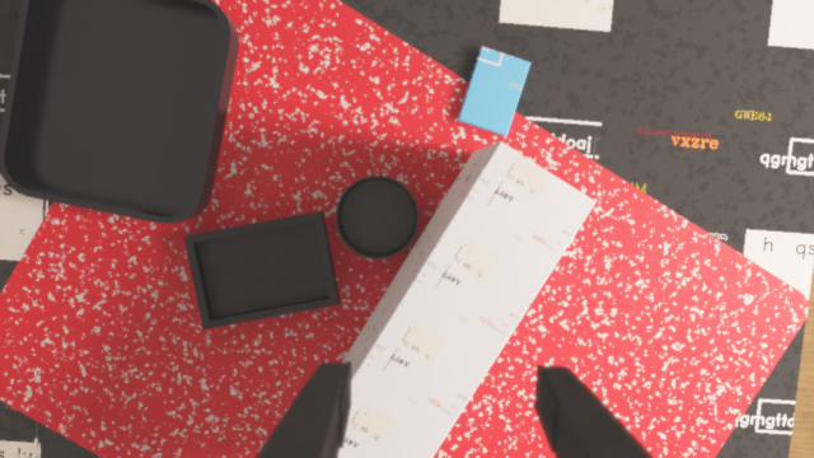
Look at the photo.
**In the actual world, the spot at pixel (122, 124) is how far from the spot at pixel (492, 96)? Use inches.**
approximately 9.7 inches

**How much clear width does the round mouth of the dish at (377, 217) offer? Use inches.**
approximately 2.1 inches

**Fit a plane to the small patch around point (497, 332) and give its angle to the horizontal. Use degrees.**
approximately 0°

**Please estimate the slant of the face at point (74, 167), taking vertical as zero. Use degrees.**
approximately 90°

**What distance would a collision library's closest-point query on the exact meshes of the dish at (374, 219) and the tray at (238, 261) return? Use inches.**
approximately 0.4 inches

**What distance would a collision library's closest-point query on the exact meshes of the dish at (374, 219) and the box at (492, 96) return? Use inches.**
approximately 2.3 inches

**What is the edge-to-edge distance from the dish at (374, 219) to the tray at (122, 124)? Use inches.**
approximately 3.4 inches

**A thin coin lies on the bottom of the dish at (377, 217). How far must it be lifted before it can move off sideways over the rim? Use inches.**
approximately 0.7 inches

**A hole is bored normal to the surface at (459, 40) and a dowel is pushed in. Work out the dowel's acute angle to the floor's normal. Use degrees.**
approximately 0°

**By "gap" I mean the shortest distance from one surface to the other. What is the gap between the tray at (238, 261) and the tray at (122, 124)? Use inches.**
approximately 0.4 inches

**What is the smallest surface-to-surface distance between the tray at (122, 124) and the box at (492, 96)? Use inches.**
approximately 6.0 inches

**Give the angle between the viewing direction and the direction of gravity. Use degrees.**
approximately 4°

